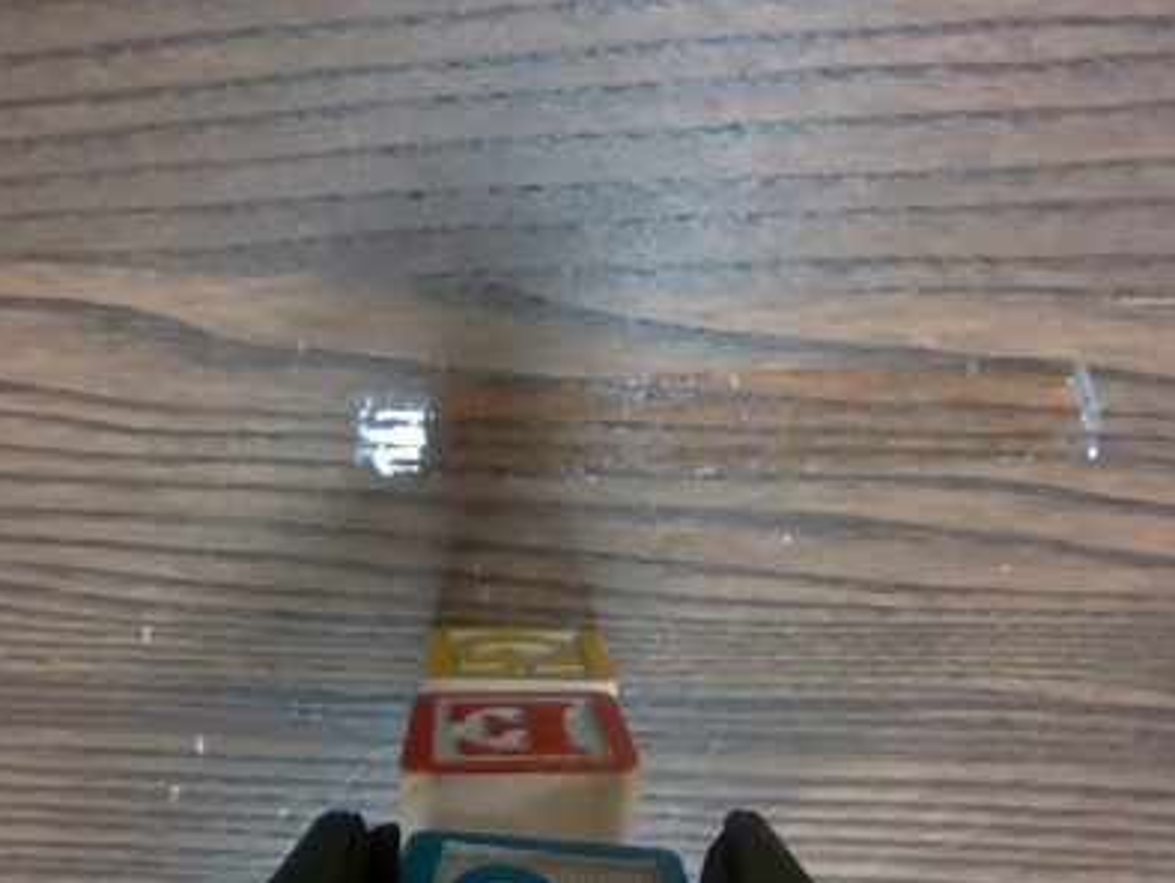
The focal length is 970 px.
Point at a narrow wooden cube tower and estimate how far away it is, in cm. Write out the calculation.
Location: (517, 756)
Edges: (411, 731), (629, 735)
Size in pixels = √((629 − 411)² + (735 − 731)²) = 218 px
Real size ≈ 2.9 cm
Depth = focal length × real size / size in pixels = 970 × 2.9 / 218 = 12.9 cm
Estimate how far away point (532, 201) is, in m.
0.163
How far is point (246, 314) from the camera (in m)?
0.165
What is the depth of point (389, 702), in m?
0.178
